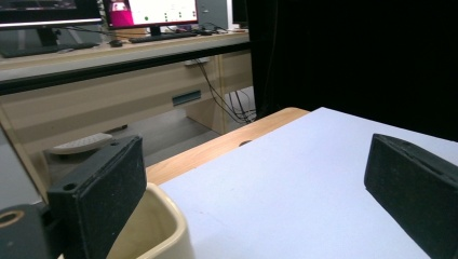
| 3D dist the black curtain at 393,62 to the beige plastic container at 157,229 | 1157 mm |
